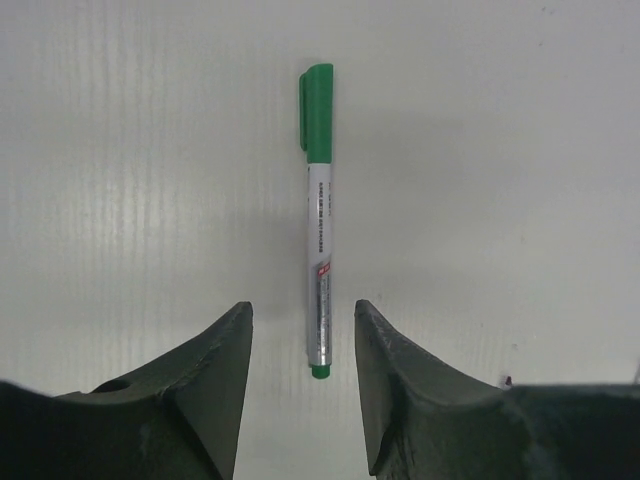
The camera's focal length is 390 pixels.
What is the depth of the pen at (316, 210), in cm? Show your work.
Actual size ≈ 13.9 cm
Edges: (316, 65), (316, 377)
Size in the image = 377 − 65 = 312 px
Depth = focal length × actual size ÷ size in the image = 390 × 13.9 ÷ 312 = 17.4 cm
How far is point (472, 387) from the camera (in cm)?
7.4
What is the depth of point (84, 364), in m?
0.169
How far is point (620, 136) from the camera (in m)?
0.205
